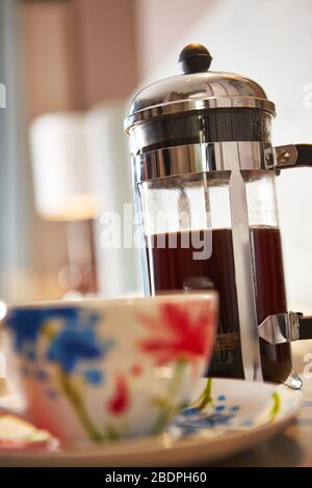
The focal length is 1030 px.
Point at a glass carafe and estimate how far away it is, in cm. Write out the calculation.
Location: (195, 250)
Edges: (172, 178), (234, 377)
Span in the image = √((234 - 172)² + (377 - 178)²) = 208 px
Actual span ≈ 14.8 cm
Depth = focal length × actual span / span in the image = 1030 × 14.8 / 208 = 73.3 cm
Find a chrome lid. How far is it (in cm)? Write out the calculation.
Location: (197, 90)
Edges: (132, 101), (259, 85)
Span in the image = √((259 - 132)² + (101 - 85)²) = 128 px
Actual span ≈ 9.1 cm
Depth = focal length × actual span / span in the image = 1030 × 9.1 / 128 = 73.2 cm
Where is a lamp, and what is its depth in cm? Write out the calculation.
Location: (67, 191)
Edges: (52, 114), (85, 293)
Span in the image = √((85 - 52)² + (293 - 114)²) = 182 px
Actual span ≈ 46.9 cm
Depth = focal length × actual span / span in the image = 1030 × 46.9 / 182 = 265.4 cm
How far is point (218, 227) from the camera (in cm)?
72.3
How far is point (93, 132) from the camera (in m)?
2.67
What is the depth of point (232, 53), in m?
1.49
